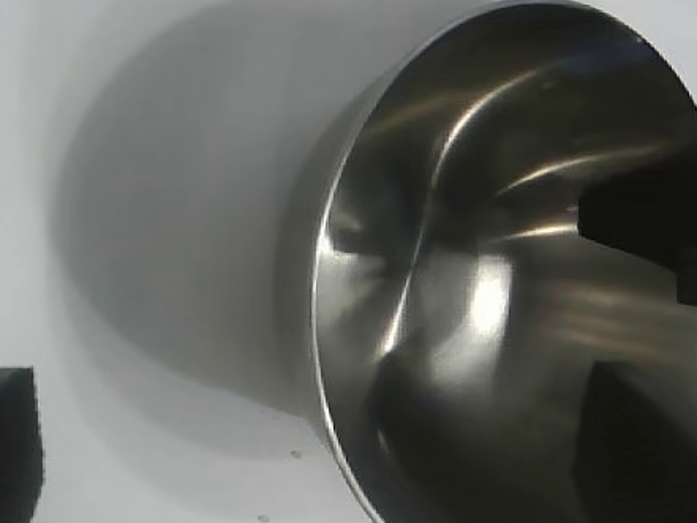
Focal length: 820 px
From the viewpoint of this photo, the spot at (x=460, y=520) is 31 centimetres away.
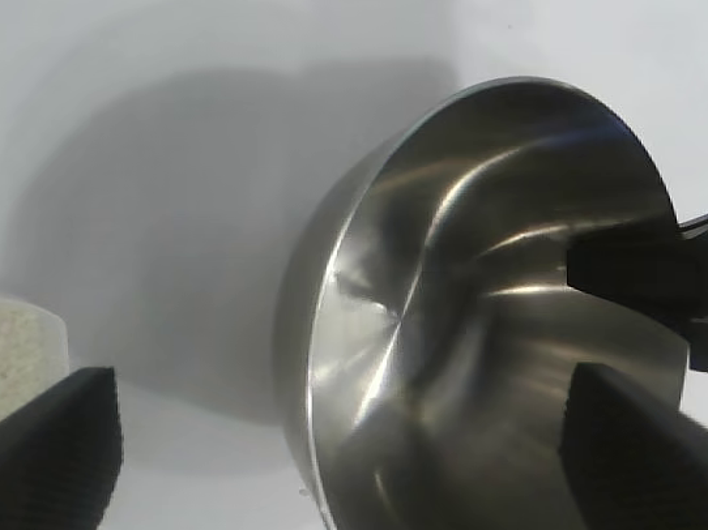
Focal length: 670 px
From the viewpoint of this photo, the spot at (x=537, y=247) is 32 centimetres away.
